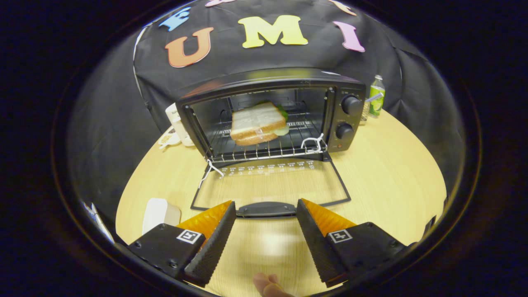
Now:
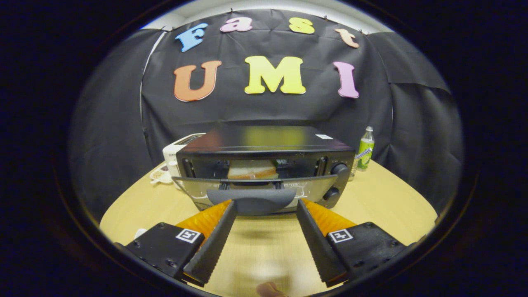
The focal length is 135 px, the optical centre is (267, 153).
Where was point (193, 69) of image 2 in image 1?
[184, 40]
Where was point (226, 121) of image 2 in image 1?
[228, 75]
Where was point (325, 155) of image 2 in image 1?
[333, 86]
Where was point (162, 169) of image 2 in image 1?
[170, 132]
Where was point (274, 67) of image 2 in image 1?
[271, 24]
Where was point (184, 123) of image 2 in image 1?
[184, 86]
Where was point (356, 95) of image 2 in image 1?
[362, 49]
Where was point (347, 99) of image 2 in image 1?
[353, 51]
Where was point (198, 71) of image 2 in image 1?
[190, 40]
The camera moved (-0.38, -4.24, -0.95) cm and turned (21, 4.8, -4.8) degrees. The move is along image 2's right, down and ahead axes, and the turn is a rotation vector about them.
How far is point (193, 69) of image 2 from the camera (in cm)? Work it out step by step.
Same point in image 1: (184, 40)
Lens distortion: too large to triangulate
Depth ~ 57.3 cm
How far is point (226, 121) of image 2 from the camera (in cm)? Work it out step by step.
Same point in image 1: (228, 75)
Lens distortion: too large to triangulate
Depth ~ 66.4 cm
